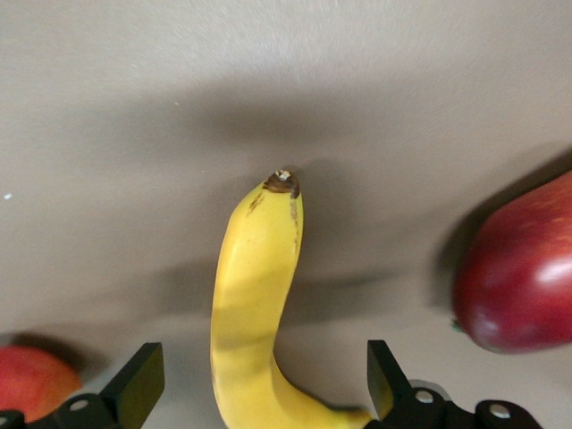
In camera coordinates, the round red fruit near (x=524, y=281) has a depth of 0.141 m.
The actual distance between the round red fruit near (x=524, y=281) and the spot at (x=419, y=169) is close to 0.067 m.
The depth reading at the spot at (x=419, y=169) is 0.172 m.
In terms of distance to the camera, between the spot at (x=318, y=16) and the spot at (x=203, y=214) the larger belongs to the spot at (x=203, y=214).
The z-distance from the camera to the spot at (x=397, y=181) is 0.174 m.
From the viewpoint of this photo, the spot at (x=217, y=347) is 0.162 m away.
